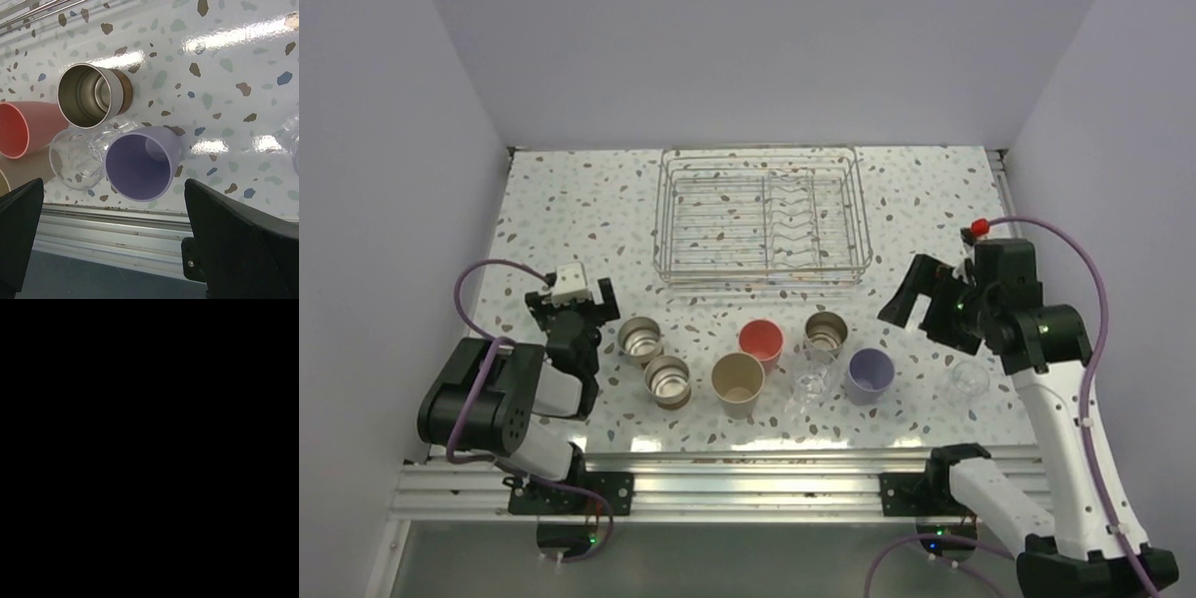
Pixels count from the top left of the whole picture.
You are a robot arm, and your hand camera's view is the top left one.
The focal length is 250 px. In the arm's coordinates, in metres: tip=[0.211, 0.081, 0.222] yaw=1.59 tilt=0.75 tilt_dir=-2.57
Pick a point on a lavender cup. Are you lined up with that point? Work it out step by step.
Lavender cup: at (142, 163)
Where the gripper would land if lowered vertically: (164, 145)
Gap right in the image ≈ -0.044 m
Gap up in the image ≈ -0.040 m
Image right, in the arm's axes = (cos(yaw), sin(yaw)) = (cos(1.59), sin(1.59)) = (-0.019, 1.000)
Image up, in the arm's axes = (-sin(yaw), cos(yaw)) = (-1.000, -0.019)
Move = gap right · image right + gap up · image up = -0.044 · (-0.019, 1.000) + (-0.040) · (-1.000, -0.019) = (0.041, -0.043) m
New position = tip + move = (0.211, 0.081) + (0.041, -0.043) = (0.252, 0.038) m
Distance to move = √(0.041² + (-0.043)²) = 0.059 m
Lined up (within 0.02 m)? 0.059 ≥ 0.02, so no
